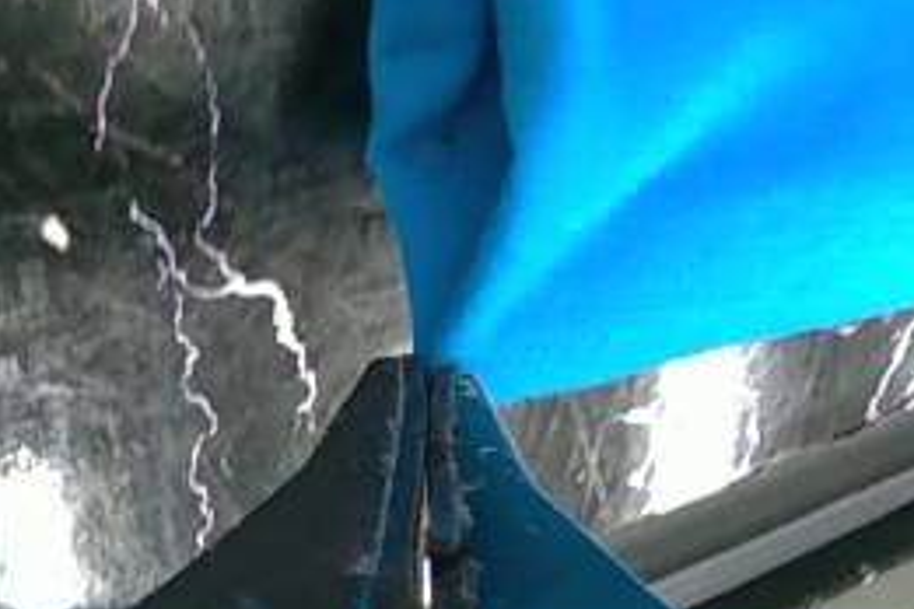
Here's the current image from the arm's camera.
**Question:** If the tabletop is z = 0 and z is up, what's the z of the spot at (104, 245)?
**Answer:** 0.0 inches

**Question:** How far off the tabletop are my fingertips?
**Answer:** 1.2 inches

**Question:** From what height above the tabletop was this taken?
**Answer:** 5.3 inches

